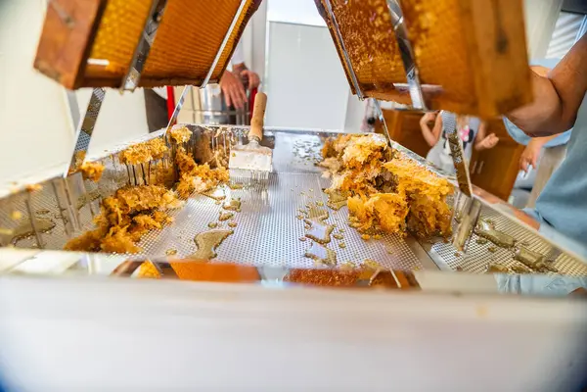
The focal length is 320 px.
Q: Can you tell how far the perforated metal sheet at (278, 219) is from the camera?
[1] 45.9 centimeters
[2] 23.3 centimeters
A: 1
